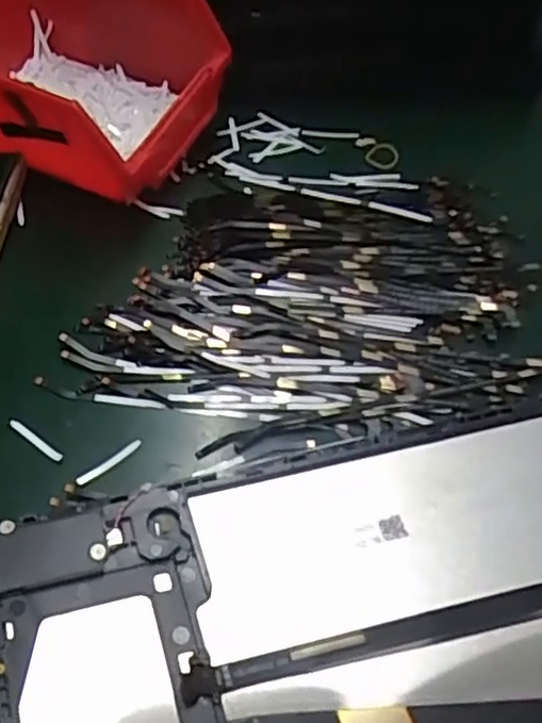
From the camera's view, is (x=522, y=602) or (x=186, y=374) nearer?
(x=522, y=602)

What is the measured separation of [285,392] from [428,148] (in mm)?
220

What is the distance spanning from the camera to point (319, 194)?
0.397 m

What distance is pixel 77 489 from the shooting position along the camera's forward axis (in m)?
0.273

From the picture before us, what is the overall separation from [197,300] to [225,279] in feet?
0.064

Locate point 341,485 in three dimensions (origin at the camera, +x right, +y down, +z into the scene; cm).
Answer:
(2.1, 4.0, 23.3)

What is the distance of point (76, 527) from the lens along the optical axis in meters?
0.207

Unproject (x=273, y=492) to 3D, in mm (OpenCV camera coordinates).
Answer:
(-1, 42, 229)

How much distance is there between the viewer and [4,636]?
0.187 metres

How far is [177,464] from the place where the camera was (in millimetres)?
287

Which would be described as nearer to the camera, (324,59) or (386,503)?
(386,503)

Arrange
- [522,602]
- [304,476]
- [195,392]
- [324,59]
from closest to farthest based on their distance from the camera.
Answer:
[522,602], [304,476], [195,392], [324,59]

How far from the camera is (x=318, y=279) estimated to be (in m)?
0.352

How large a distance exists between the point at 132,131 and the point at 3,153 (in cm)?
7.5

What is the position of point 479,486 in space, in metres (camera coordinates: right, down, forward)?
(0.063, 0.039, 0.235)

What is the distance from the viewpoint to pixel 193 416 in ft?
0.989

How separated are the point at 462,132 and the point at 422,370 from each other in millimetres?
198

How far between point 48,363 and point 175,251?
94 millimetres

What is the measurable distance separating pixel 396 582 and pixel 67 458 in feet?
0.464

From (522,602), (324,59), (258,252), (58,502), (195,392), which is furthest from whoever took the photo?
(324,59)

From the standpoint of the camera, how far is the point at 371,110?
0.440m

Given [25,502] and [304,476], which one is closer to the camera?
[304,476]

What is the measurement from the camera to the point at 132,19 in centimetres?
40.0
